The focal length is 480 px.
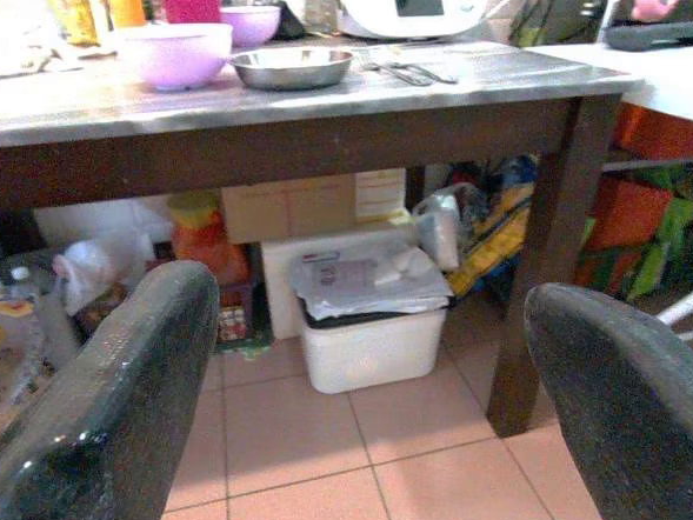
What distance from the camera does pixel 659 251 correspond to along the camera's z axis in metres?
1.155

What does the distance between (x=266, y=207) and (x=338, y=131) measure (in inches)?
20.24

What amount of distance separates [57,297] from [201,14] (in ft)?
2.099

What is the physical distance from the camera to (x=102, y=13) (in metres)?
0.883

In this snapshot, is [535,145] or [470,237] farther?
[470,237]

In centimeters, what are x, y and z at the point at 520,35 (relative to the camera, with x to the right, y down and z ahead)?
(41.1, -52.9, 113.3)

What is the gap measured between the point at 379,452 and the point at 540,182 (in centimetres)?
59.8

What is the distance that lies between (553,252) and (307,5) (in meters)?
0.722

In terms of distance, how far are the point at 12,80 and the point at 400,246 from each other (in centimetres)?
76.2

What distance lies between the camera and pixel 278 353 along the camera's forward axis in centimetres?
119.7

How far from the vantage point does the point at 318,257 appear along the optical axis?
3.578ft

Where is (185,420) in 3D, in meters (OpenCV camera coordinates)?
(-0.028, 0.028, 0.084)

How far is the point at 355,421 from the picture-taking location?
40.22 inches

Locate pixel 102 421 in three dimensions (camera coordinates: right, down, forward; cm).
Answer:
(-2.9, 1.9, 5.7)

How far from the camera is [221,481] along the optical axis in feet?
2.986

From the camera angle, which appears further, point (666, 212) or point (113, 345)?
point (666, 212)

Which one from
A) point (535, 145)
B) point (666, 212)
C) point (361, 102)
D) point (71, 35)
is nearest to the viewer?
point (361, 102)

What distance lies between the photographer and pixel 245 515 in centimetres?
85.7

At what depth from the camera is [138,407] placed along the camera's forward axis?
0.064 meters

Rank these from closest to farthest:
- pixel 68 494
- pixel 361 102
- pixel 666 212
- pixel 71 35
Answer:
pixel 68 494 < pixel 361 102 < pixel 71 35 < pixel 666 212

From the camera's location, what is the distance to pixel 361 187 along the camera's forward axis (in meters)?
1.098

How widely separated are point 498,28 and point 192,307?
1.334m

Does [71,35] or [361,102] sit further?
[71,35]
